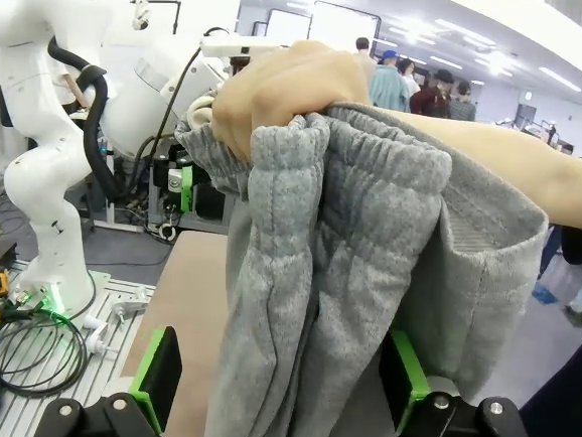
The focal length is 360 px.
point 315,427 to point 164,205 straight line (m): 2.45
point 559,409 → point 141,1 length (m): 2.83
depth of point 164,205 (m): 2.41
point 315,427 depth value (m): 0.13
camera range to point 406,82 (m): 3.82
